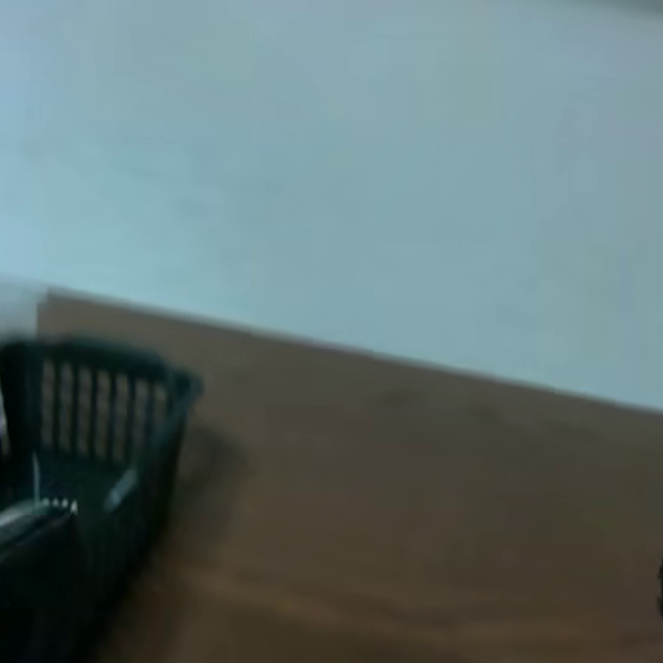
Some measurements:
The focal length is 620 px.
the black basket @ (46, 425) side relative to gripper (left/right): left
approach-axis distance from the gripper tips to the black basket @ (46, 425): 25 centimeters
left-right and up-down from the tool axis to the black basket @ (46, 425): 20 centimeters left / 14 centimeters down
